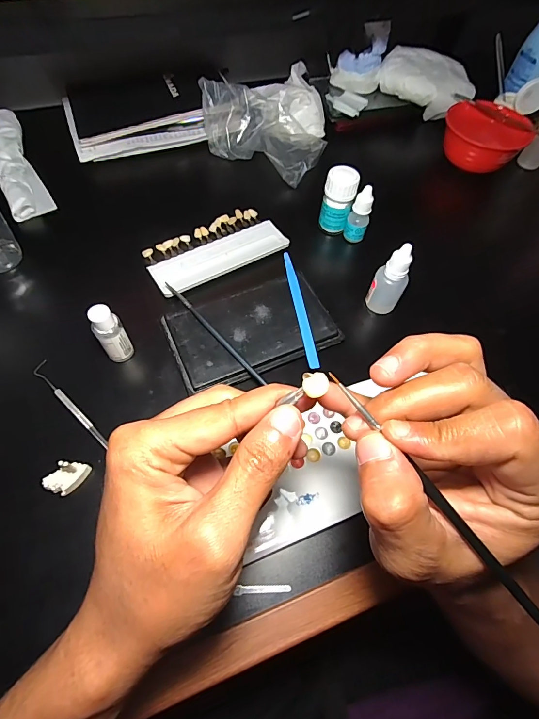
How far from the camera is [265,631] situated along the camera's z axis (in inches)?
9.35

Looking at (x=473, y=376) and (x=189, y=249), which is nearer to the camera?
(x=473, y=376)

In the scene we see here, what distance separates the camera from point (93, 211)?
491 millimetres

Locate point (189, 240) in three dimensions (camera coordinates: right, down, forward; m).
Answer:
(-0.090, -0.132, 0.406)

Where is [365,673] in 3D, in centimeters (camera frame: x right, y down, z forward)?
(10.2, 33.3, 38.6)

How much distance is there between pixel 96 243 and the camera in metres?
0.504

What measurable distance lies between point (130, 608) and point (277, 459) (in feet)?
0.254

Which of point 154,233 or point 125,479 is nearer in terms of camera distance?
point 125,479

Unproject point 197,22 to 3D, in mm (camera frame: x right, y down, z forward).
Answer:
(-104, -487, 526)

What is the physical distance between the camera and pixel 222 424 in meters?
0.160

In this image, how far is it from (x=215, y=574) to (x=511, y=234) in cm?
66.2

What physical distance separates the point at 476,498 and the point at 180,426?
129 mm

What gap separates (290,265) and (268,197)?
17.7 cm

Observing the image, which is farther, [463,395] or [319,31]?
[319,31]

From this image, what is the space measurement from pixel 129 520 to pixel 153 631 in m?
0.042

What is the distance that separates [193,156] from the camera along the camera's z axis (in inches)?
19.73

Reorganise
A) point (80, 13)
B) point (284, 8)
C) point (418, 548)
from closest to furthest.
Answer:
point (418, 548)
point (80, 13)
point (284, 8)

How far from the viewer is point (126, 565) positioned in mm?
139

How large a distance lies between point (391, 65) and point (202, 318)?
0.474 metres

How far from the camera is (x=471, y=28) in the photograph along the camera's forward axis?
1.982 ft

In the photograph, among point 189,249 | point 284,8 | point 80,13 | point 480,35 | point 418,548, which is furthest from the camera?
point 480,35

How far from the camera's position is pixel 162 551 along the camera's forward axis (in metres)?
0.135

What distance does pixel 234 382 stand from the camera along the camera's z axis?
0.323 metres
